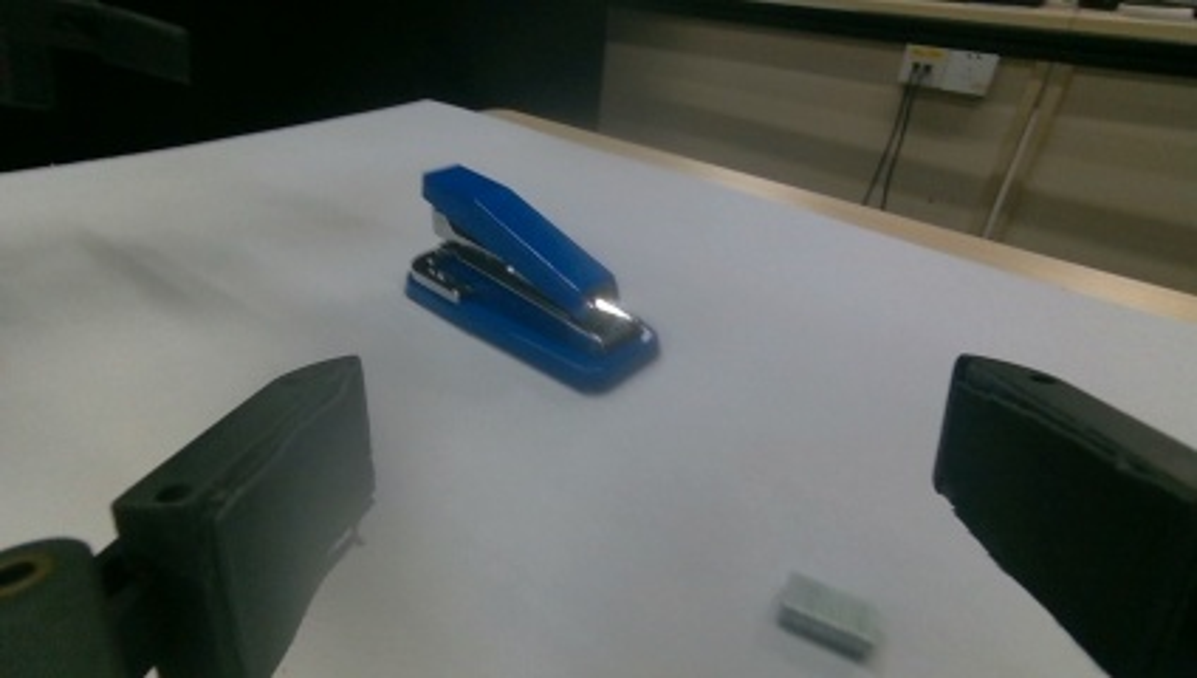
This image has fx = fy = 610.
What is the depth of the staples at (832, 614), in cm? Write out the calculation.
True size ≈ 1.6 cm
Opposite edges: (819, 642), (843, 591)
Apparent size = √((843 − 819)² + (642 − 591)²) = 56 px
Depth = focal length × true size / apparent size = 610 × 1.6 / 56 = 17.4 cm
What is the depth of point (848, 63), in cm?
132.7
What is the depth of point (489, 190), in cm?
28.6
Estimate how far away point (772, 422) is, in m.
0.24
